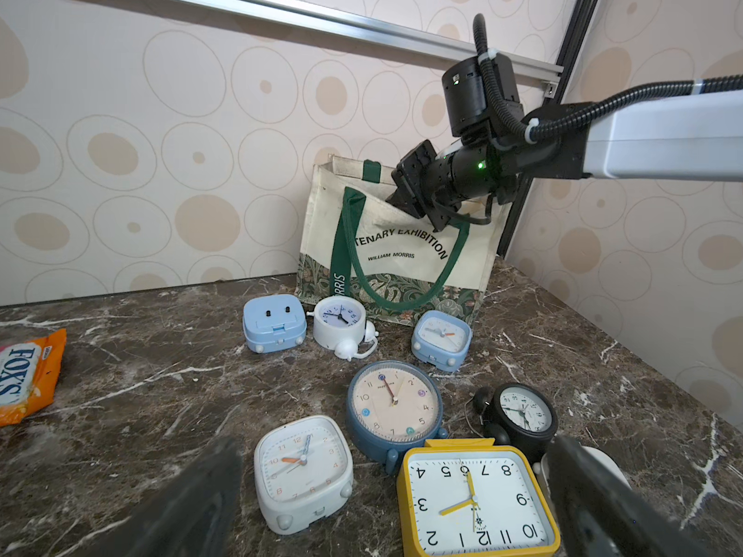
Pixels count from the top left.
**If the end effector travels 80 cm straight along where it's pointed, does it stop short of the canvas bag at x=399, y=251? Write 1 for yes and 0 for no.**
0

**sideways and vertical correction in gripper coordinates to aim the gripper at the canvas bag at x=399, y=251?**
Right: 1.1 cm, down: 10.3 cm.

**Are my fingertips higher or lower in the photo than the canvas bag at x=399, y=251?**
Lower.

